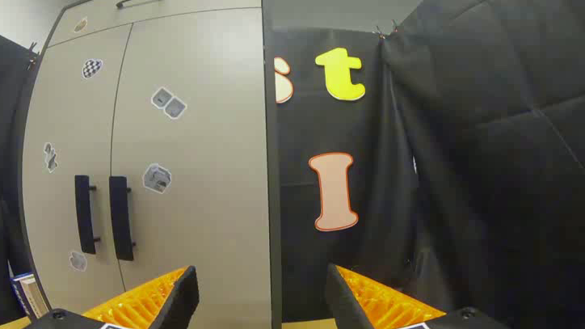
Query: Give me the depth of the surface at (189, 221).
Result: About 362 millimetres from the camera.
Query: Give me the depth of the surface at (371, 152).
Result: About 1013 millimetres from the camera.
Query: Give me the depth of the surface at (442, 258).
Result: About 796 millimetres from the camera.
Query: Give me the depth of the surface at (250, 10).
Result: About 396 millimetres from the camera.
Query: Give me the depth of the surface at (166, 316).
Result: About 83 millimetres from the camera.
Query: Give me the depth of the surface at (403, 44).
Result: About 940 millimetres from the camera.
